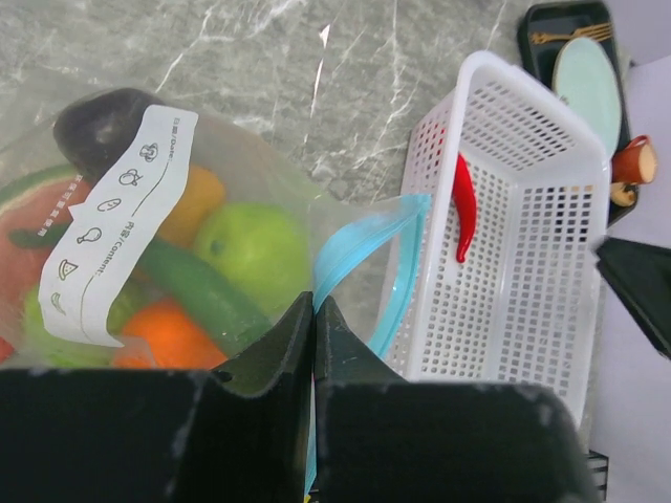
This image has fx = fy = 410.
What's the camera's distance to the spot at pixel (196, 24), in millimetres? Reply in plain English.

The spot at pixel (196, 24) has a depth from the camera of 331 millimetres.

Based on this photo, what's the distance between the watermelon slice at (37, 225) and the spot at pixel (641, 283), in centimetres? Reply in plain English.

The Euclidean distance from the watermelon slice at (37, 225) to the spot at pixel (641, 283) measures 35.0 centimetres.

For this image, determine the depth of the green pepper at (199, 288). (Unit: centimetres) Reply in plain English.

The z-distance from the camera to the green pepper at (199, 288) is 23.5 centimetres.

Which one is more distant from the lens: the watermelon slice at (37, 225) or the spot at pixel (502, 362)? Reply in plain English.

Comparing the watermelon slice at (37, 225) with the spot at pixel (502, 362), the object at greater depth is the spot at pixel (502, 362).

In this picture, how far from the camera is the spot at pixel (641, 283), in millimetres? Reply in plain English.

Looking through the camera, the spot at pixel (641, 283) is about 237 millimetres away.

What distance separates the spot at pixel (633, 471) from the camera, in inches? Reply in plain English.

The camera is separated from the spot at pixel (633, 471) by 25.6 inches.

